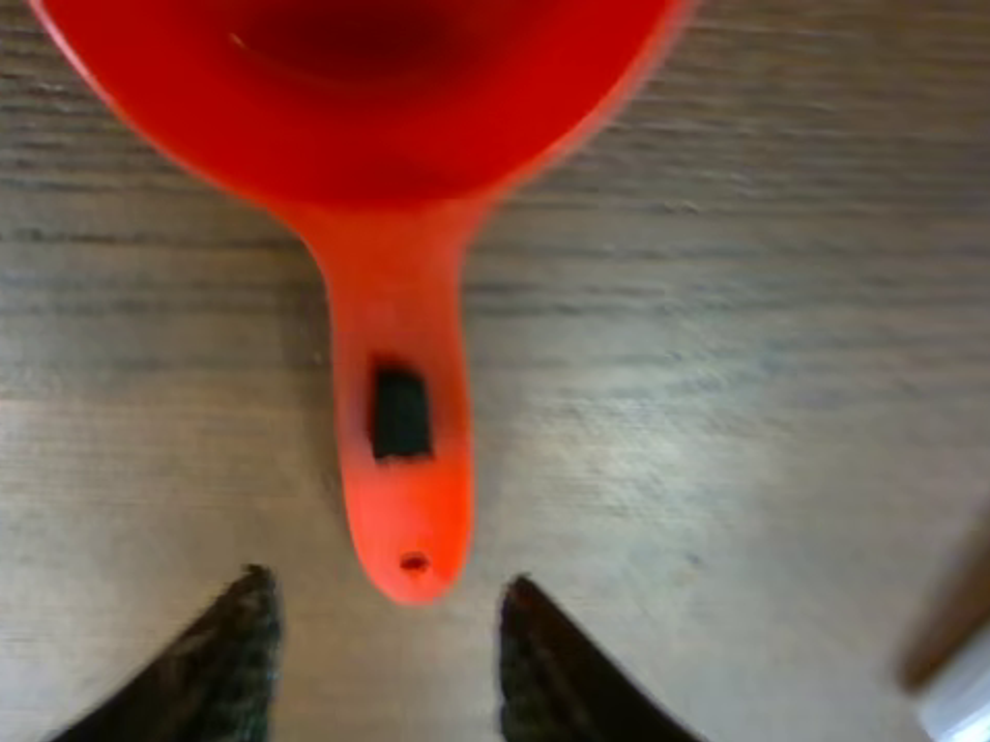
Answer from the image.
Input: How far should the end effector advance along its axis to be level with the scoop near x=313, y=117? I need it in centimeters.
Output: About 1 centimeter.
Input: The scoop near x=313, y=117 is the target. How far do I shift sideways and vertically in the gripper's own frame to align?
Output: It's 0.9 centimeters to the left and 6.5 centimeters up in the gripper's frame.
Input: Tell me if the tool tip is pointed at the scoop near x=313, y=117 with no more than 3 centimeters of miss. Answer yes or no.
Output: No.
